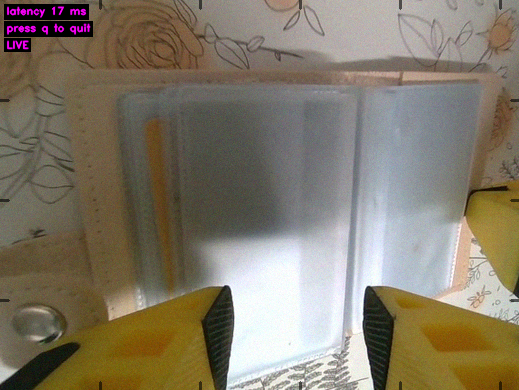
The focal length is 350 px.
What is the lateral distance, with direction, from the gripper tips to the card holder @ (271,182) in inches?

0.3 left

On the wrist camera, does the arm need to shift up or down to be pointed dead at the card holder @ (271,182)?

up

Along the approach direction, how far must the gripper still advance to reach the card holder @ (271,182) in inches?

0.9

